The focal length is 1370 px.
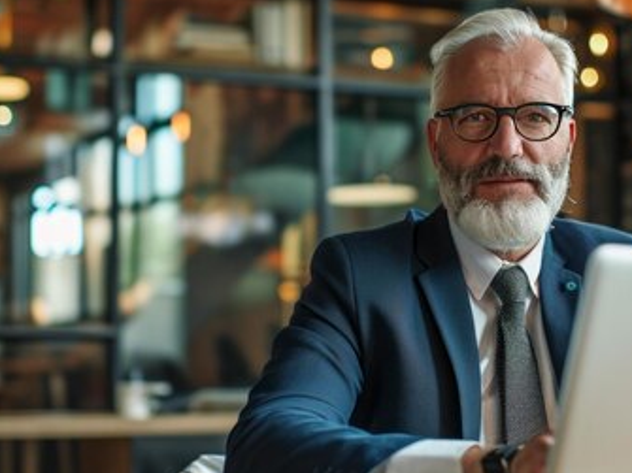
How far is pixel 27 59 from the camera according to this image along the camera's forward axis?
5.64 meters

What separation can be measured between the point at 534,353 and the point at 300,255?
416 centimetres

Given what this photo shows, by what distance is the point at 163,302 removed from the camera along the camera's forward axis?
6120 mm

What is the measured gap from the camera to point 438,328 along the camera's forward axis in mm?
2122

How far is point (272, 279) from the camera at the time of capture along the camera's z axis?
6.39m

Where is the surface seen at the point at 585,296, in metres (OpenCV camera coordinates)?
(0.23, 0.05, 1.16)

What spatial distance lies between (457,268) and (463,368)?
0.19 metres

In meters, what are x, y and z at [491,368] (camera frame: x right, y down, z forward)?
(0.28, 0.21, 2.16)

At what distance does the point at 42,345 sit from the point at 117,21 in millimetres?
1387

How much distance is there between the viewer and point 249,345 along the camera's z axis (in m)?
6.21

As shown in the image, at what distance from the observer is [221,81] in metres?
5.98

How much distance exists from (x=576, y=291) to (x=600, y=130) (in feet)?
14.6

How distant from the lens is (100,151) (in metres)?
5.96

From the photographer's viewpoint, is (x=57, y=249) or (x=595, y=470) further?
(x=57, y=249)

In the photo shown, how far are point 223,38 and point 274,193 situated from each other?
2.45 feet

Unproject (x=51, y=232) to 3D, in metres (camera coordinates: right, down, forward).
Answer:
(-1.14, -0.02, 6.00)

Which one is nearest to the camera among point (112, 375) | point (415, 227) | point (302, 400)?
point (302, 400)

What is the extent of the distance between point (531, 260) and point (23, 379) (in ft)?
12.9

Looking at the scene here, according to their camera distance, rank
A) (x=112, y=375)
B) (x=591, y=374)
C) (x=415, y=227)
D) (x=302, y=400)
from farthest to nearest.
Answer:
(x=112, y=375) > (x=415, y=227) > (x=302, y=400) > (x=591, y=374)

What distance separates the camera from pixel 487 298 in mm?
2214

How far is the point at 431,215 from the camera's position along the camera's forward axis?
2327mm

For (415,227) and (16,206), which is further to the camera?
(16,206)

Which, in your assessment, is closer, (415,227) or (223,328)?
(415,227)
